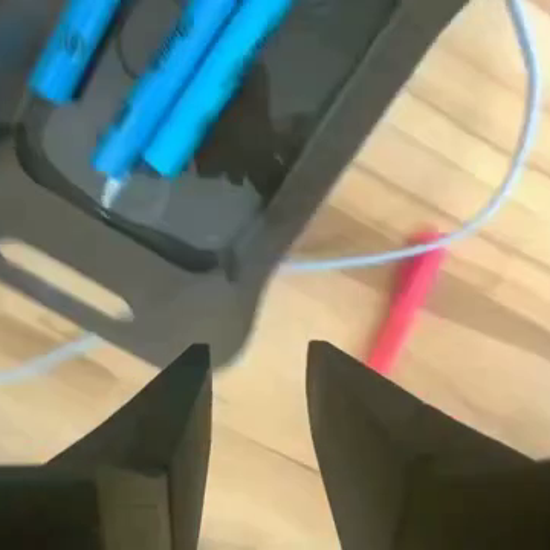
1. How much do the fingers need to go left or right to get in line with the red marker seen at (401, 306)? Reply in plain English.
In the left-right direction, the red marker seen at (401, 306) is displaced from the claw by 3.3in right.
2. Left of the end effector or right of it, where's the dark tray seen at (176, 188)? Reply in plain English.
Relative to the end effector, the dark tray seen at (176, 188) falls on the left.
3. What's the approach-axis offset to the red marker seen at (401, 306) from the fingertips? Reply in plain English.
The approach-axis offset between the TCP and the red marker seen at (401, 306) is 5.3in.
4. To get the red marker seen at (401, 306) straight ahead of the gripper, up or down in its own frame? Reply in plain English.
To aim directly at the red marker seen at (401, 306), the end effector must shift, in its own frame, down.
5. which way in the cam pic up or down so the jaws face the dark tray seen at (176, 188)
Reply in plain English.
To line up on the dark tray seen at (176, 188), the camera view shows the gripper should go up.
